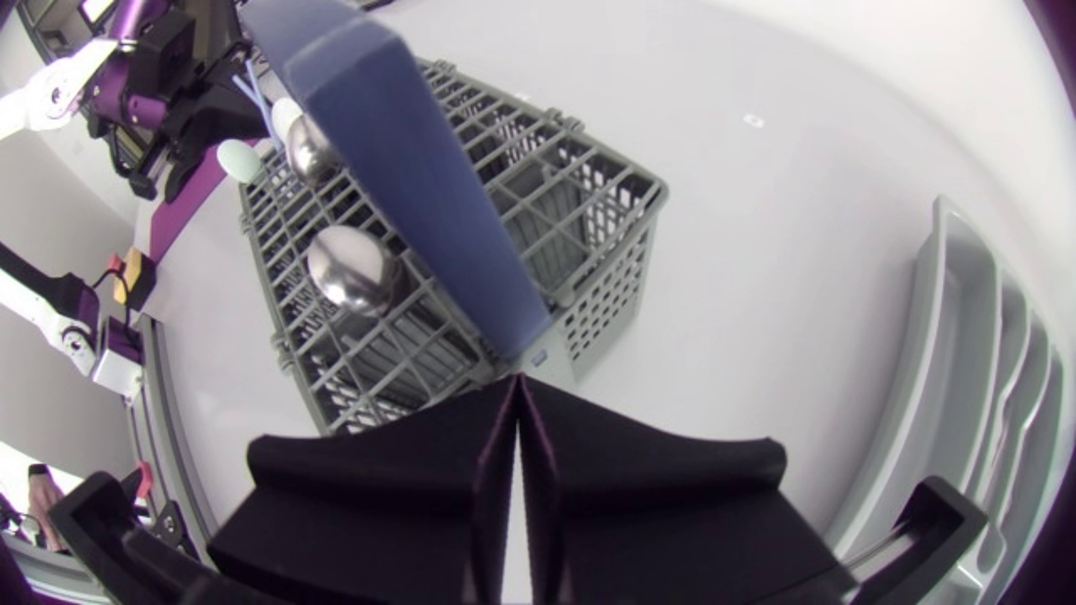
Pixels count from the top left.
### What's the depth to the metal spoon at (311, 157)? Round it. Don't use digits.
fifteen centimetres

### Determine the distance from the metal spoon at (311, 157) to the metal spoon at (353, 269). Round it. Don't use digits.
nine centimetres

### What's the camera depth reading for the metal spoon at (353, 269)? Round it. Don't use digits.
ten centimetres

